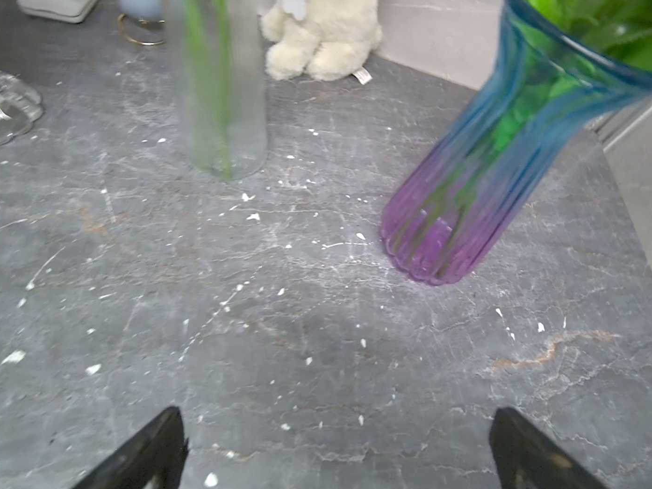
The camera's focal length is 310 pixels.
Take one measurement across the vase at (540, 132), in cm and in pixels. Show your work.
Real size ≈ 18.0 cm
Edge pixels: (462, 277), (586, 47)
Size in the image = √((586 - 462)² + (277 - 47)²) = 261 px
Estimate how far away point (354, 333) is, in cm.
28.0
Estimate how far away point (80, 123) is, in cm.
32.5
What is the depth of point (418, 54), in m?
0.526
